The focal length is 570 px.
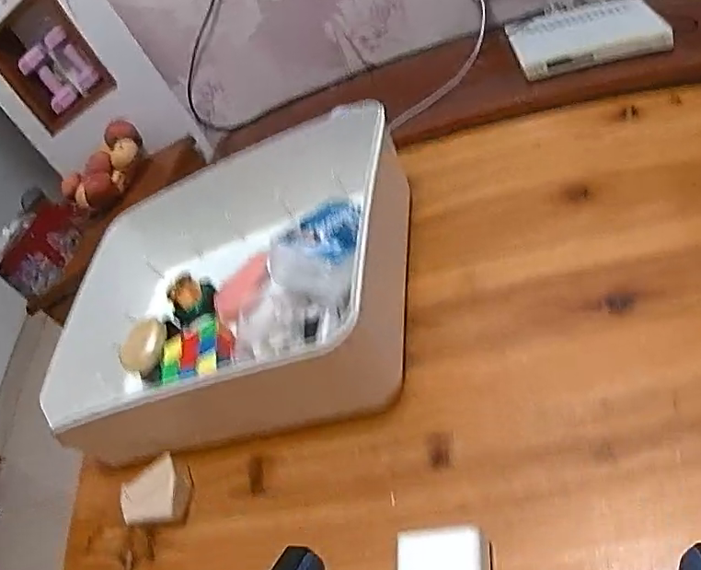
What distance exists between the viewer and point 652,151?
0.383m

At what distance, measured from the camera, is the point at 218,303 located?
1.560 feet

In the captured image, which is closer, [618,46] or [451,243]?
[451,243]

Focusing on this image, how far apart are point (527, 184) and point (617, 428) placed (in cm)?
21.5

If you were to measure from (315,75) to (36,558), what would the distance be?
1.588m

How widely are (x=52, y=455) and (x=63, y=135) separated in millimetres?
1002

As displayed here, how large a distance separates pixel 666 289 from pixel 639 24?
92.0cm

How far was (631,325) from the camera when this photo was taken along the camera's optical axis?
0.299 metres

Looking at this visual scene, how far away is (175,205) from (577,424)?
409 mm

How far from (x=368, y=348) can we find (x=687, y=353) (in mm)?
177

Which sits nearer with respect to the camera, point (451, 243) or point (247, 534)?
point (247, 534)

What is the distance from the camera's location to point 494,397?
1.026ft

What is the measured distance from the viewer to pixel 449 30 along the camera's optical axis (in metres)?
1.280

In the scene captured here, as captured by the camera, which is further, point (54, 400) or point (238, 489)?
point (54, 400)

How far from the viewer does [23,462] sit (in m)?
1.774

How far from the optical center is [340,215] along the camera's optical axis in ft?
1.337

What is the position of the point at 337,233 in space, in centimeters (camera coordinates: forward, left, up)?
(38.9, 1.0, 3.5)

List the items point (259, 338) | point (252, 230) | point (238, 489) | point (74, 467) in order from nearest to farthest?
1. point (238, 489)
2. point (259, 338)
3. point (252, 230)
4. point (74, 467)

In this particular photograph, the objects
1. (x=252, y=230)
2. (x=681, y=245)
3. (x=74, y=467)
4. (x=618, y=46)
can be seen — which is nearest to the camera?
(x=681, y=245)

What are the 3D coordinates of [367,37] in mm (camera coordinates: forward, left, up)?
(1314, -8, 611)

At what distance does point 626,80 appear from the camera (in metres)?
0.928

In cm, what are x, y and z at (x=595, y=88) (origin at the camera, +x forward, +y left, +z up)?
(95.2, -42.7, 38.6)

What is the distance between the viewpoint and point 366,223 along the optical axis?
1.101ft
